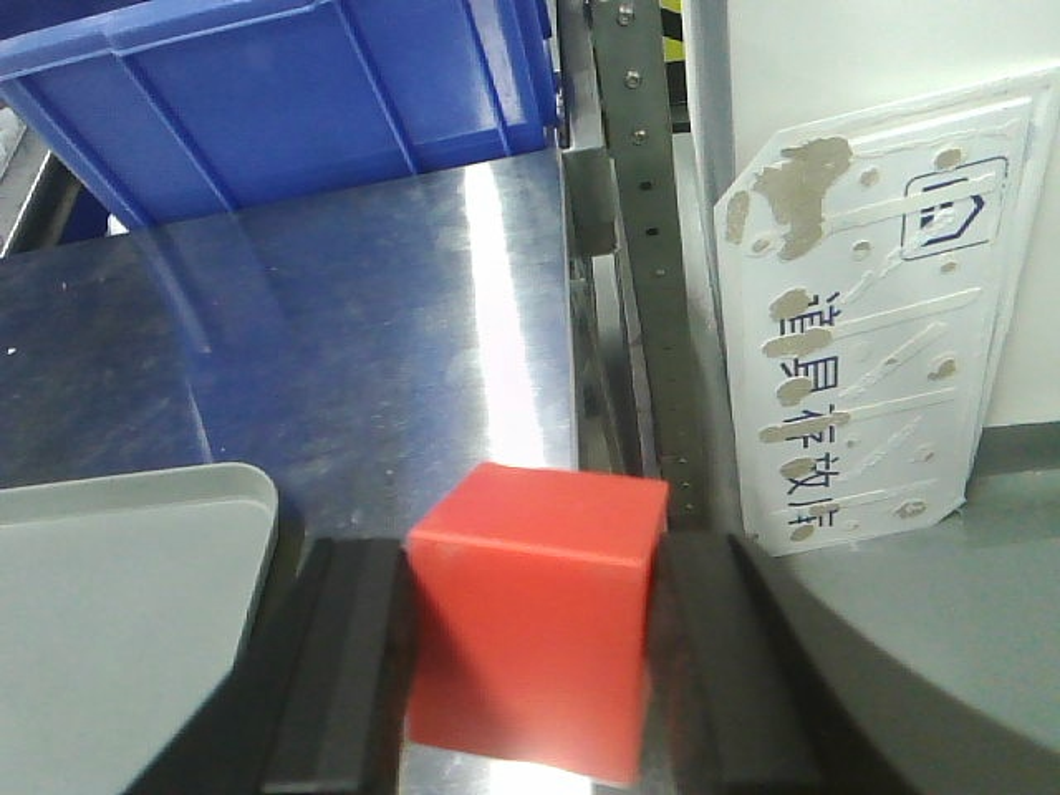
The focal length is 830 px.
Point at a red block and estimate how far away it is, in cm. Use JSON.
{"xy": [539, 613], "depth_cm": 11.1}
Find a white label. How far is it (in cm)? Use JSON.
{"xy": [878, 332], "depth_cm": 89.3}
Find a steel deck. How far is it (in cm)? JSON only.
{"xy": [332, 315], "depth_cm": 46.1}
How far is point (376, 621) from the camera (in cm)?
9.6
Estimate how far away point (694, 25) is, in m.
0.742
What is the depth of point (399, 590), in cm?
10.7
